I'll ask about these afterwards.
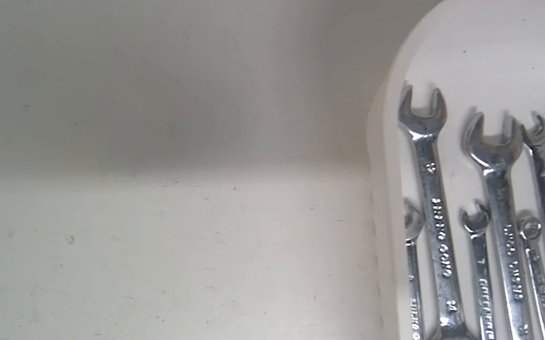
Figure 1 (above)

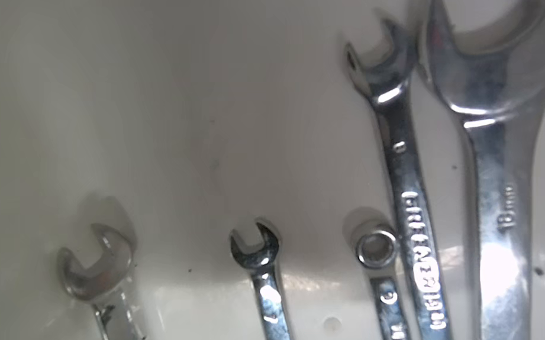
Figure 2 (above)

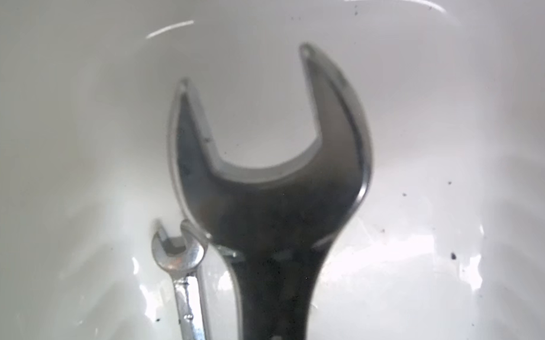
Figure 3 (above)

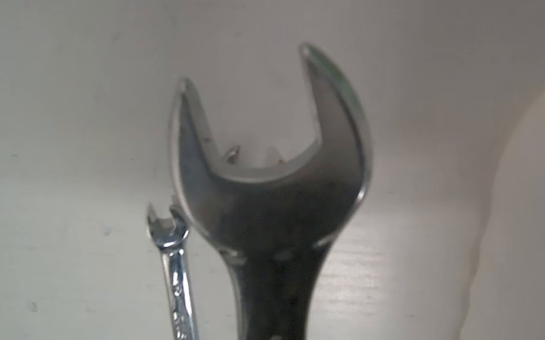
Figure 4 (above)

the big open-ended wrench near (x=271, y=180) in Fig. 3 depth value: 8.2 cm
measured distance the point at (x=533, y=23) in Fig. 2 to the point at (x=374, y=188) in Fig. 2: 5.1 cm
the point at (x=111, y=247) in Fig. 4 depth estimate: 14.1 cm
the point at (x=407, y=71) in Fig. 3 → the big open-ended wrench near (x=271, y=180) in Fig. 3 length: 7.1 cm
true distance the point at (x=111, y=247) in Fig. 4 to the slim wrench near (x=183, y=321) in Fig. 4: 3.7 cm
